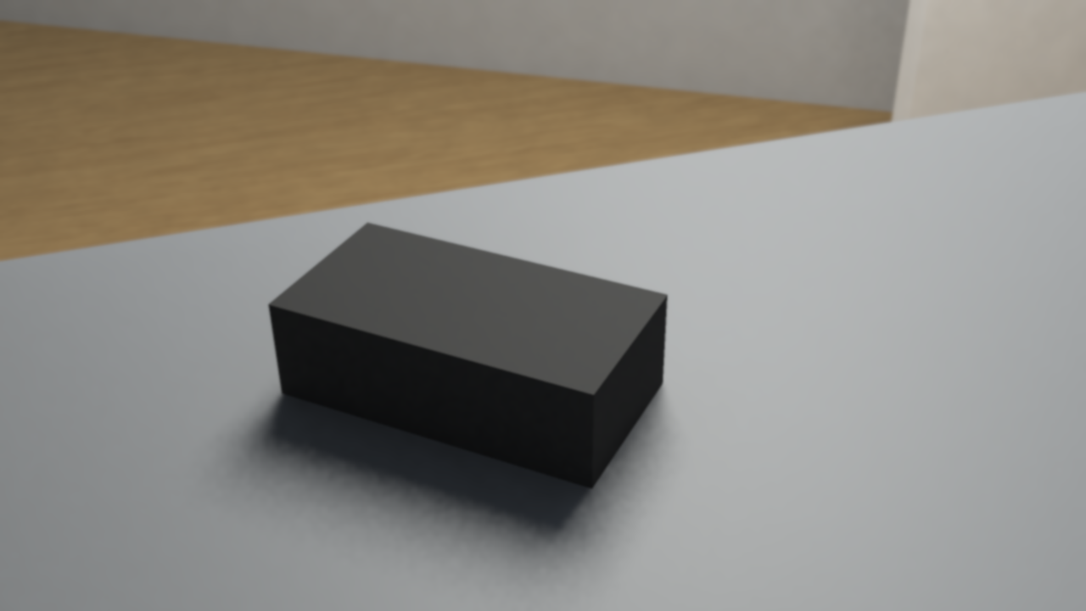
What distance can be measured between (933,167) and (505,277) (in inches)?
5.91

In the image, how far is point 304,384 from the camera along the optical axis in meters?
0.26

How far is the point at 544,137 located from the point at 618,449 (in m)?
2.31

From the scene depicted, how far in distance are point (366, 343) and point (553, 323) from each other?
0.04 meters

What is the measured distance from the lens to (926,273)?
307 mm

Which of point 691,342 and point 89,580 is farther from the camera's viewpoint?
point 691,342

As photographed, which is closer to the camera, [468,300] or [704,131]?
[468,300]

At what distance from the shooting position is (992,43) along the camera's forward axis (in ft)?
5.47

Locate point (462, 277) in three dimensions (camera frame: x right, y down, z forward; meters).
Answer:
(-0.017, -0.006, 0.265)

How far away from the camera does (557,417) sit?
0.778ft

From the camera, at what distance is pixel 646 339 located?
0.25 meters

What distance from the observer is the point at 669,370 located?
274 mm

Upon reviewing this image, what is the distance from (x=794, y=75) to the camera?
2640mm

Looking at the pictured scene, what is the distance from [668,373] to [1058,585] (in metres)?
0.09

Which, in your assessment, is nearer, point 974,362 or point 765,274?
point 974,362

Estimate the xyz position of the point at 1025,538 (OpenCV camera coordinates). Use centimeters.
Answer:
(8.7, 4.2, 23.0)

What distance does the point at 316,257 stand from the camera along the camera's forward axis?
31.6 cm
